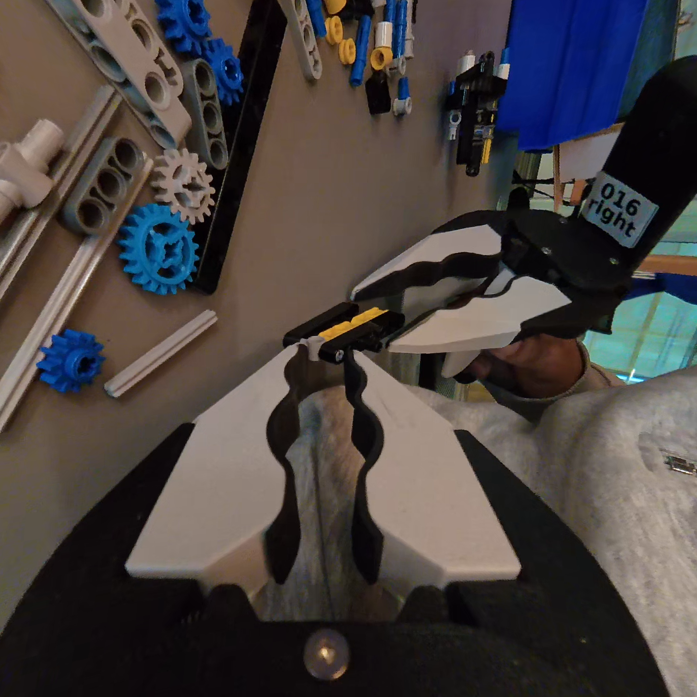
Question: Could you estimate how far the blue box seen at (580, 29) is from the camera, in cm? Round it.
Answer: It's about 37 cm away.

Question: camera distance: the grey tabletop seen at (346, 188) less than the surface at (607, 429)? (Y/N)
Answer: Y

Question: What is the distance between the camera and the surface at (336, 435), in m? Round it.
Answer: Approximately 0.18 m.

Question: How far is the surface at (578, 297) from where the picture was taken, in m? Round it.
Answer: Roughly 0.21 m from the viewpoint.

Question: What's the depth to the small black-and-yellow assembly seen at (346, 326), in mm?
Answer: Roughly 172 mm from the viewpoint.

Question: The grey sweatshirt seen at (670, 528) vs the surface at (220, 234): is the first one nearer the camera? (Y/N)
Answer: N

